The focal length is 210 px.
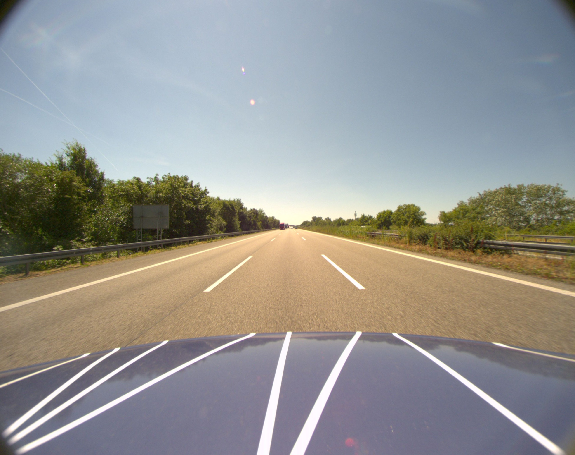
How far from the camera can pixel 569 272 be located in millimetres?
5795

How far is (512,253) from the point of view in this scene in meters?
7.49

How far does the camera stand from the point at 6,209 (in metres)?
10.7

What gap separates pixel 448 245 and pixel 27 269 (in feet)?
58.9

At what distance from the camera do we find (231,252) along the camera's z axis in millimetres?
13976

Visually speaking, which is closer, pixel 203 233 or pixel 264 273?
pixel 264 273

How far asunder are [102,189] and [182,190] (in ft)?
23.5

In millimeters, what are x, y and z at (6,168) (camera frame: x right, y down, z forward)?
(-13336, -2793, 9910)

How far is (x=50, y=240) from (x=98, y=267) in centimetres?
402

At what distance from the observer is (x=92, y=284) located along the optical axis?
656cm

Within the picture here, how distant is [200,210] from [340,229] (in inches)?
809

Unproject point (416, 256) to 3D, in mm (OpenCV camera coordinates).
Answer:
(6333, 1410, 10007)

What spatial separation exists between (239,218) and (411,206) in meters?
48.6

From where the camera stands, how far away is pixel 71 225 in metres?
12.7

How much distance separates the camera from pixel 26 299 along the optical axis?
5.32 metres

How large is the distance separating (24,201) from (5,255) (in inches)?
101

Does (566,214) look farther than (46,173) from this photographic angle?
Yes

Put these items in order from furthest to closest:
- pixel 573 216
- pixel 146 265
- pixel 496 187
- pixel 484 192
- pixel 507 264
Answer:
pixel 484 192 > pixel 496 187 > pixel 573 216 > pixel 146 265 > pixel 507 264

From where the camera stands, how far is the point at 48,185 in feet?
34.9

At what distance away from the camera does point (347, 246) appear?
1553 cm

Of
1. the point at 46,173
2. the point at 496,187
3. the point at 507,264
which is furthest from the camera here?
the point at 496,187

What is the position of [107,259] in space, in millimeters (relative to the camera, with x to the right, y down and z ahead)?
(-11230, 1993, 12943)
